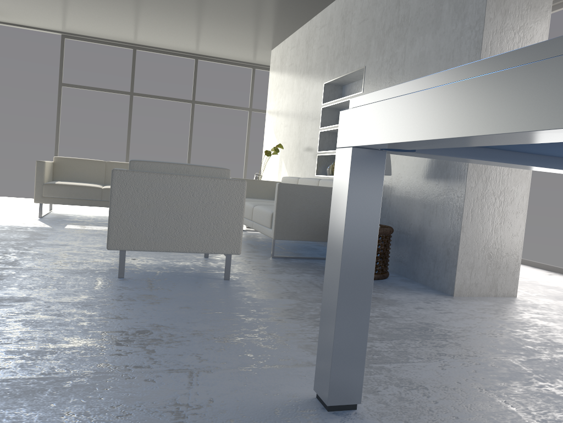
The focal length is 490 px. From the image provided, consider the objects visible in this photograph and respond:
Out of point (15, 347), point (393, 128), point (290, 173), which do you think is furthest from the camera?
point (290, 173)

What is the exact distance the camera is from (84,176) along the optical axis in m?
5.71

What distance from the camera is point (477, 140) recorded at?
88 cm

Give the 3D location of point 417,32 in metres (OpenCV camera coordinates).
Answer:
(0.99, -1.30, 3.54)

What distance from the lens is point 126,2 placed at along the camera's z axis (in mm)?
5659

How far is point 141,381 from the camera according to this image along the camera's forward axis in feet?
4.63

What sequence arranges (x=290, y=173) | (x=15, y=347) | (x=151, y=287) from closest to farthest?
(x=15, y=347)
(x=151, y=287)
(x=290, y=173)

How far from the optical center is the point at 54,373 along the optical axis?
1412 millimetres

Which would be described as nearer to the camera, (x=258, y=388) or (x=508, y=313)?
(x=258, y=388)

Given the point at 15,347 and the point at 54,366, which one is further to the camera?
the point at 15,347

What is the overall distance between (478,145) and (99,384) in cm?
116

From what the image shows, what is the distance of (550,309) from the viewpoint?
2.86 meters

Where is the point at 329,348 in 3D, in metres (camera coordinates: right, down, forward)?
(0.13, 0.37, 1.32)

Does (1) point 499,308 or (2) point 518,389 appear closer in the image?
(2) point 518,389

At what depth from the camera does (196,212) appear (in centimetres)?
276

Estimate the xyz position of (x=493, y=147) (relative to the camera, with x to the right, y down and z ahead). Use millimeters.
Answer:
(577, -174, 1324)

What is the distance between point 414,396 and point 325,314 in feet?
1.32

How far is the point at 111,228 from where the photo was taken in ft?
8.63

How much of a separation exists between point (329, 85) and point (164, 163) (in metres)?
2.90

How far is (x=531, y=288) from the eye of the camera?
3502mm

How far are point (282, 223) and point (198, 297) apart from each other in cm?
145

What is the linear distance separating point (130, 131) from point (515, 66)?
7.51m

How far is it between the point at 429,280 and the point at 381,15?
2.27m
